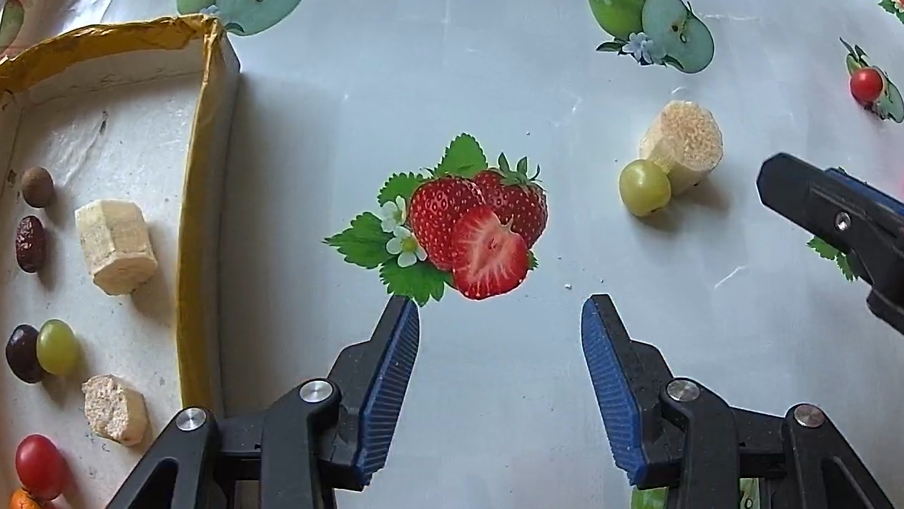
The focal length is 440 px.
A gripper closing on the green grape needs an opening of about 1.0 inches.
Between the cherry tomato and the yellow-rimmed box, the one closer to the camera is the yellow-rimmed box.
